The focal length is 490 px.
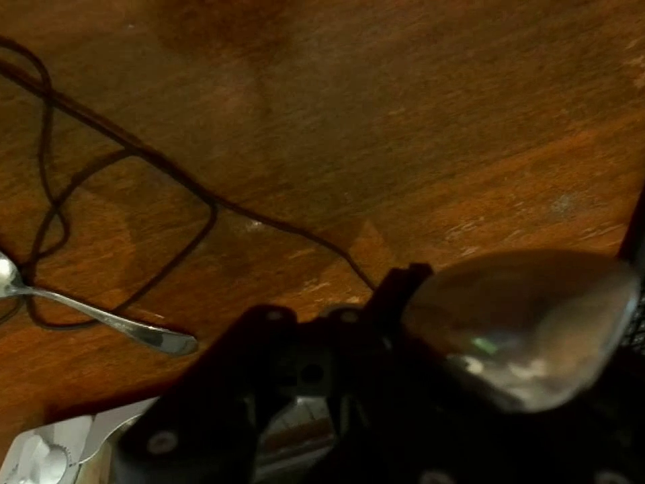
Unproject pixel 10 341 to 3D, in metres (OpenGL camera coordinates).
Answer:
(-0.232, -0.074, -0.361)

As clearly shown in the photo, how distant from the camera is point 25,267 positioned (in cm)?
32.6

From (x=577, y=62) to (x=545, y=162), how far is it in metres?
0.07

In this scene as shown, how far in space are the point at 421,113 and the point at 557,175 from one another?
134 millimetres

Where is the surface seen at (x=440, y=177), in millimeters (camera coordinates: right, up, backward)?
(87, 48, -368)

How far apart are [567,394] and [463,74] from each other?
0.28 metres

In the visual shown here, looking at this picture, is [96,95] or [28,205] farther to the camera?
[28,205]

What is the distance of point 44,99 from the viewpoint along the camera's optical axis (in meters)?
0.28

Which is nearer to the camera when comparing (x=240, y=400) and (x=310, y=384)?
(x=240, y=400)

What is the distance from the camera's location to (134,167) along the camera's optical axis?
308 mm

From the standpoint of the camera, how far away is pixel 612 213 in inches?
16.91

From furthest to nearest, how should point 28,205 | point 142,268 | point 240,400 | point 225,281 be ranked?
point 225,281
point 142,268
point 28,205
point 240,400

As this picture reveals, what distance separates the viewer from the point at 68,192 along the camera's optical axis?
1.008 ft

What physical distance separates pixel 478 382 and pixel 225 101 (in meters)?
0.25

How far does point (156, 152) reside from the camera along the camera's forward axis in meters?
0.31

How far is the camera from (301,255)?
0.38m

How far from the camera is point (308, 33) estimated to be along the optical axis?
0.29 m

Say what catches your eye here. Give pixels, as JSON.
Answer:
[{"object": "thin cable", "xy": [137, 148]}, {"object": "metal spoon", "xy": [520, 329]}]
